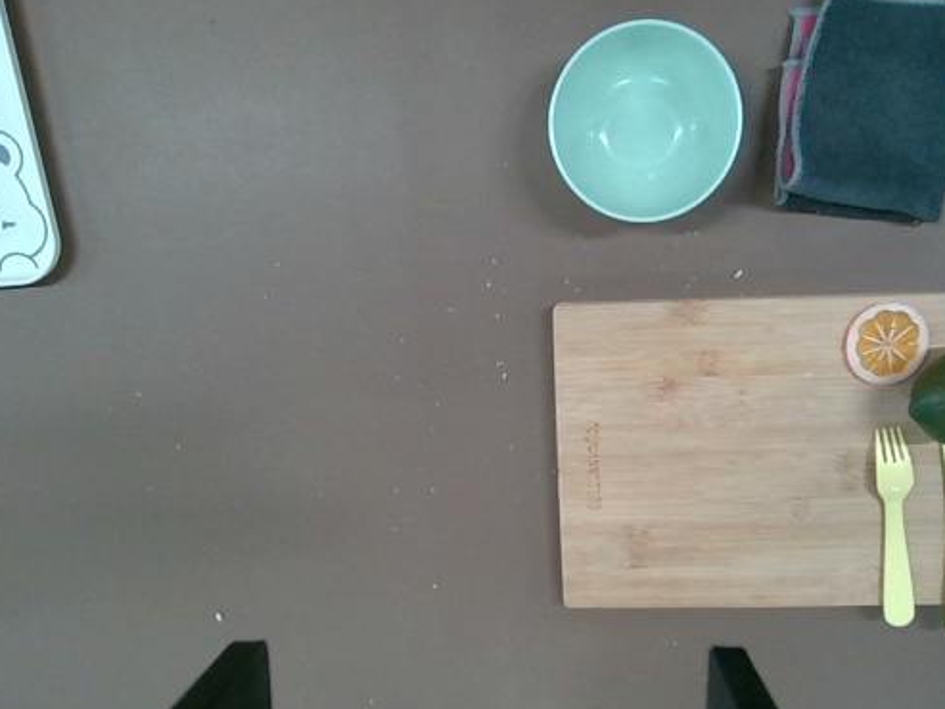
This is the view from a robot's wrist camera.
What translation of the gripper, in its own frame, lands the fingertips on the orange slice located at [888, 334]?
Right by 25.2 centimetres / up by 6.0 centimetres / forward by 35.6 centimetres.
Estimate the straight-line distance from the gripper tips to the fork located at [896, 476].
Approx. 44.9 centimetres.
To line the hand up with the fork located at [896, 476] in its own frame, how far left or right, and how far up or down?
Right by 26.5 centimetres / down by 4.1 centimetres.
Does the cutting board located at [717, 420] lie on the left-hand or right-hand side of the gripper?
Right.
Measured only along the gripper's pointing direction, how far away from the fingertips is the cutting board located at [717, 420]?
Approx. 37.6 centimetres.
